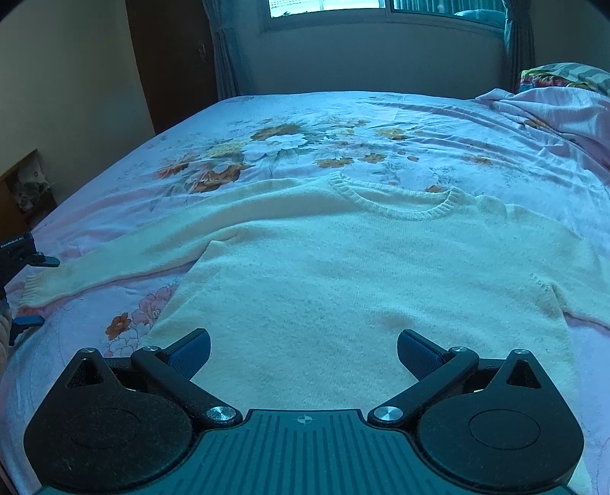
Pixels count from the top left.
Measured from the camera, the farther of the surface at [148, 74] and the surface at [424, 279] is the surface at [148, 74].
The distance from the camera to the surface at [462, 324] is 19.3 cm.
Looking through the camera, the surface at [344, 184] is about 35.3 cm away.
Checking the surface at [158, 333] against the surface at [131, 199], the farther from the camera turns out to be the surface at [131, 199].
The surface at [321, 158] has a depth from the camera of 45.1 cm.
